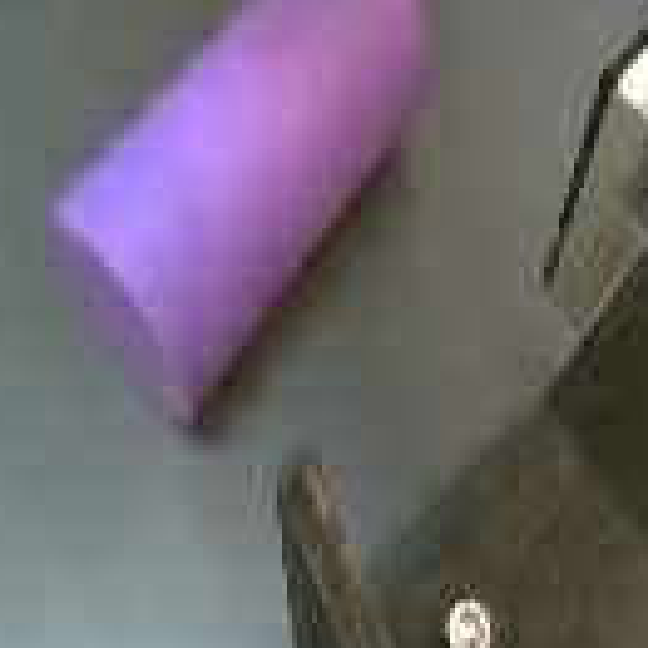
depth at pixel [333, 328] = 214mm
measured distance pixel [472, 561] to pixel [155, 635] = 73mm
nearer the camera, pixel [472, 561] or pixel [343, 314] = Pixel [472, 561]
